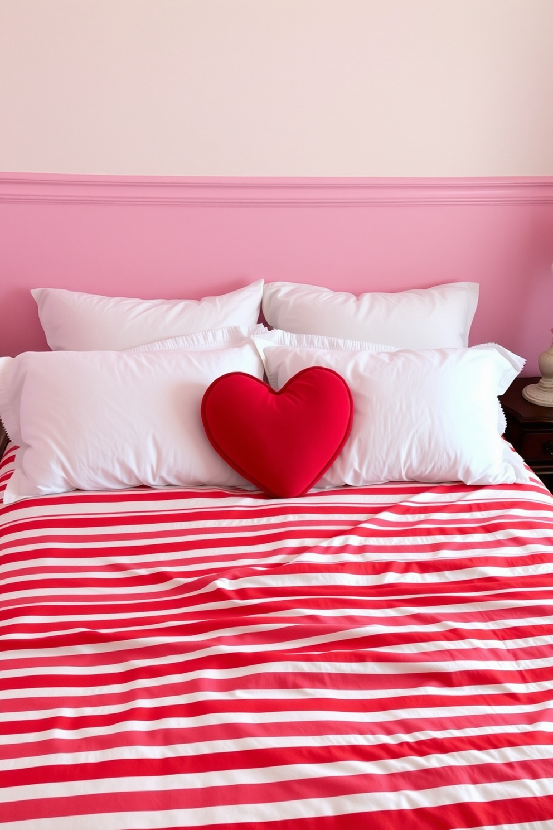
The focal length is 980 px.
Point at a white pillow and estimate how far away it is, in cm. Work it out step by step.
Position in the image: (417, 413)
Endpoints: (270, 380), (522, 460)
Size in the image = √((522 - 270)² + (460 - 380)²) = 264 px
True size ≈ 71.1 cm
Depth = focal length × true size / size in the image = 980 × 71.1 / 264 = 263.9 cm
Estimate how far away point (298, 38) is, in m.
2.867
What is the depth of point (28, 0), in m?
2.745
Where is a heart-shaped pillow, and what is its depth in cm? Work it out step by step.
Position in the image: (279, 428)
Endpoints: (205, 428), (350, 428)
Size in the image = 350 - 205 = 145 px
True size ≈ 38.4 cm
Depth = focal length × true size / size in the image = 980 × 38.4 / 145 = 259.5 cm
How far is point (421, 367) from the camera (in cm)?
267.7
